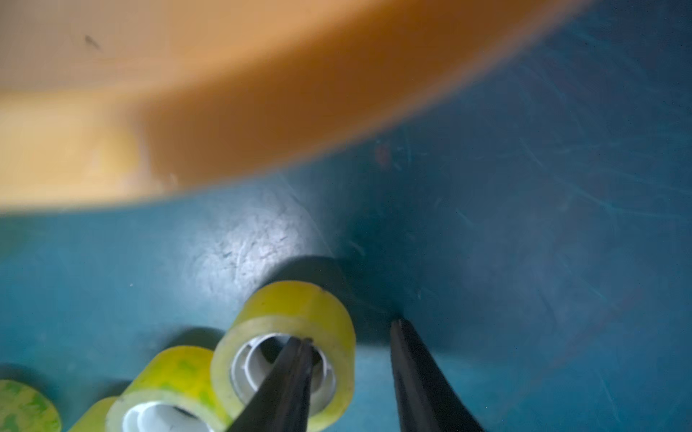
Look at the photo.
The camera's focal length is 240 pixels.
Could you tell me the side and height adjustment to line the gripper up with the tape roll @ (292,308)? Answer in centimeters.
Left: 1.7 cm, then up: 2.8 cm
How far must the arm move sideways so the gripper is aligned with the yellow roll @ (94,417)? Answer in centimeters.
Left: 10.7 cm
In this wrist-cam shot, should you move up or down to point straight at the yellow roll @ (94,417)?
Down
